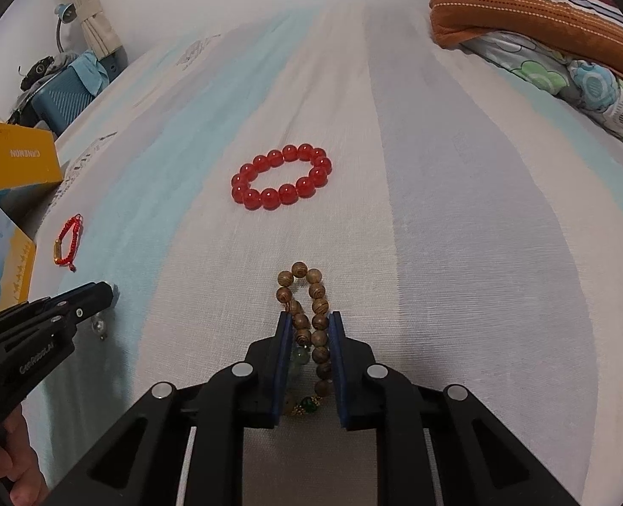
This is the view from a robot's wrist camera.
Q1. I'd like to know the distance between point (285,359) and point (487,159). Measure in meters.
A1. 0.234 m

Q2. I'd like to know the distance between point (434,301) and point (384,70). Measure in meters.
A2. 0.380 m

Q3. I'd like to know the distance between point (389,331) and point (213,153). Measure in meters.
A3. 0.228 m

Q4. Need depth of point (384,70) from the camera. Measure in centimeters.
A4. 33.4 cm

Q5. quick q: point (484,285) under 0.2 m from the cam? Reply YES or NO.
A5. YES

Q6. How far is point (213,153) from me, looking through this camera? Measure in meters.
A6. 0.240 m

